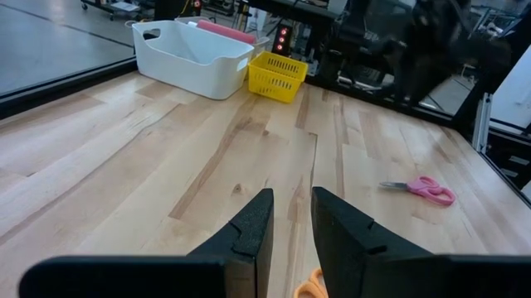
* **L/R offset from the jaws to the white bin at (x=205, y=75):** 11.8 centimeters left
* **the white bin at (x=205, y=75) vert. offset from the tool axis, wrist cam:** 2.2 centimeters up
* **the white bin at (x=205, y=75) approach-axis distance ahead of gripper:** 37.5 centimeters
